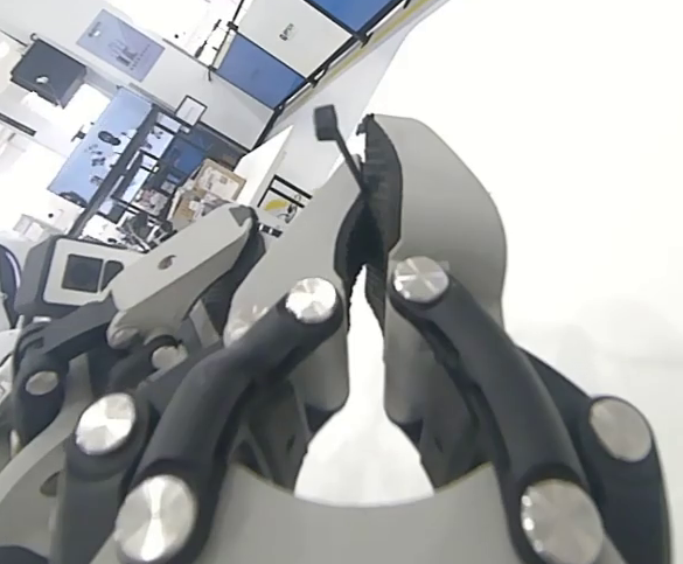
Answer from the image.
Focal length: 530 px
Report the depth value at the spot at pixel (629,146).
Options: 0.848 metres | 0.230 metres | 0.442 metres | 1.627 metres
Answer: 0.230 metres
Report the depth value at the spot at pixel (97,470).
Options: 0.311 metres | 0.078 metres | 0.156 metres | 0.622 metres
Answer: 0.078 metres
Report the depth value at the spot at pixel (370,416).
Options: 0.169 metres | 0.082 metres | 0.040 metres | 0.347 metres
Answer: 0.347 metres
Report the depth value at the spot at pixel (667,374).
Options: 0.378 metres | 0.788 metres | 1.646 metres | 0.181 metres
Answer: 0.181 metres
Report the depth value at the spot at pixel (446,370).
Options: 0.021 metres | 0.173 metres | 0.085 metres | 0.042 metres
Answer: 0.085 metres
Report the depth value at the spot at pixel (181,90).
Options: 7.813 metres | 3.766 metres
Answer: 3.766 metres
